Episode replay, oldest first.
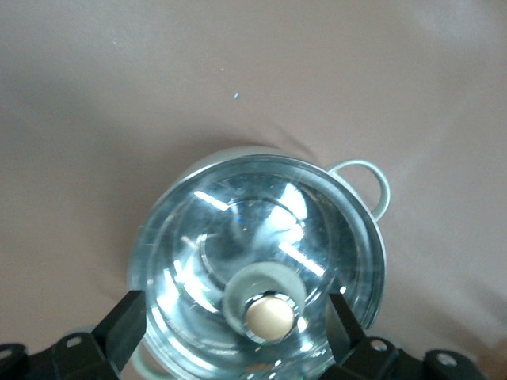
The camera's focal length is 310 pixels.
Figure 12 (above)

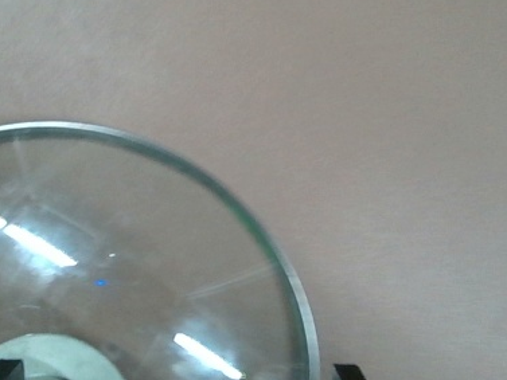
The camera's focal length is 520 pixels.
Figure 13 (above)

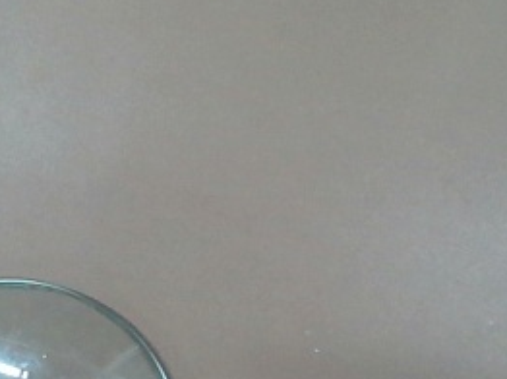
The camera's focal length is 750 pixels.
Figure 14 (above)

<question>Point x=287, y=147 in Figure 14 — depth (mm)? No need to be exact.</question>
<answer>550 mm.</answer>
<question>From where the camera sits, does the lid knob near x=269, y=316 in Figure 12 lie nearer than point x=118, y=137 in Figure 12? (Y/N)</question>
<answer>Y.</answer>
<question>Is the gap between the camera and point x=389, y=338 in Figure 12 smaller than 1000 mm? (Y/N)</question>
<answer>Y.</answer>
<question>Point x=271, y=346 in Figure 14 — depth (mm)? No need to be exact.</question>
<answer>542 mm.</answer>
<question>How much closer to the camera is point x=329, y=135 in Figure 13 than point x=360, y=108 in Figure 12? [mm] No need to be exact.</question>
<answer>144 mm.</answer>
